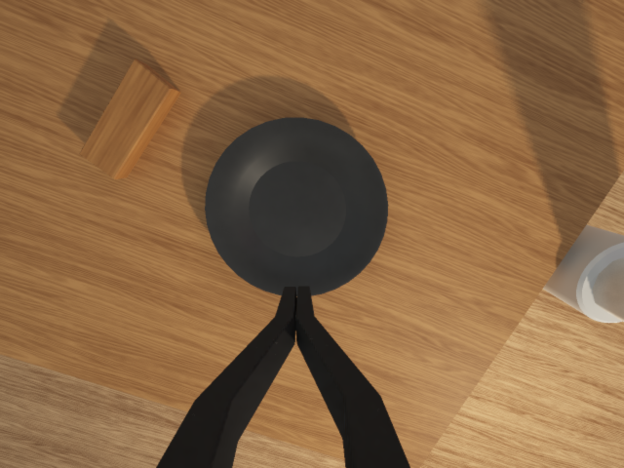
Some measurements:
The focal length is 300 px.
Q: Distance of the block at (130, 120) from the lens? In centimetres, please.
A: 25.3 cm
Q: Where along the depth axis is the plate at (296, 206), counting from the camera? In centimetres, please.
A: 29.0 cm
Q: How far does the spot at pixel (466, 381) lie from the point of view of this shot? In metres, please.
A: 0.353 m
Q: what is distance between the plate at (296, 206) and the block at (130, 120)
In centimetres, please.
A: 16.0 cm
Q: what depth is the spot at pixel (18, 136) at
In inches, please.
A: 10.9 in
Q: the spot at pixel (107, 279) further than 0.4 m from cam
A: no
